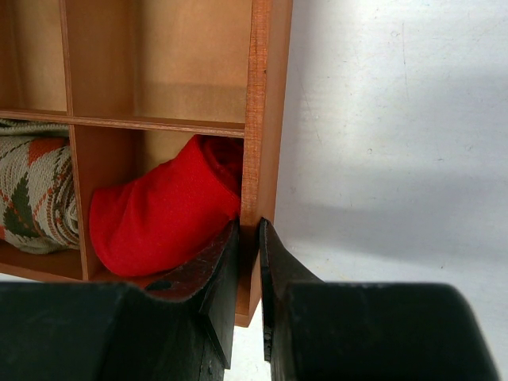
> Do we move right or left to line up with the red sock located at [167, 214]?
left
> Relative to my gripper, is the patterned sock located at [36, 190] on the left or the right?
left
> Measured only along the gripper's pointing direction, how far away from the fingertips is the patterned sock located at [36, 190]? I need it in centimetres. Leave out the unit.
1.4
